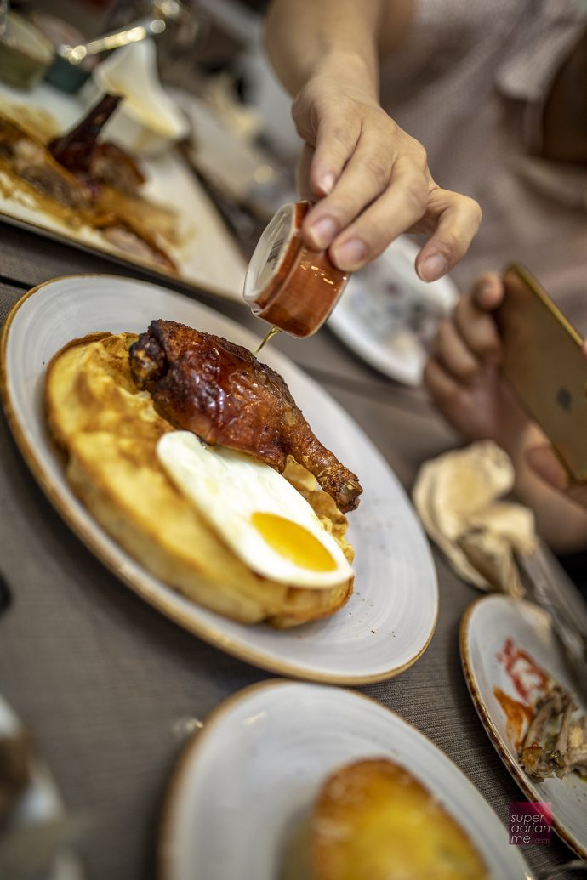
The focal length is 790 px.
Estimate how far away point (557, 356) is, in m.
0.479
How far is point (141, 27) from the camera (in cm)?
66.0
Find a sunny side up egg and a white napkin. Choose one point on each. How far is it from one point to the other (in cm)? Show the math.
Sunny side up egg: at (253, 512), depth ≈ 33.0 cm
White napkin: at (475, 516), depth ≈ 52.8 cm
Offset across the image ≈ 14.0 cm
Depth offset = 52.8 - 33.0 = 19.8 cm
Distance = sqrt(offset across the image^2 + depth offset^2) = sqrt(14.0^2 + 19.8^2) = 24.2 cm
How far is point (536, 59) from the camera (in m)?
0.686
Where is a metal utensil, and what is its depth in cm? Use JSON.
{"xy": [111, 41], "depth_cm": 63.8}
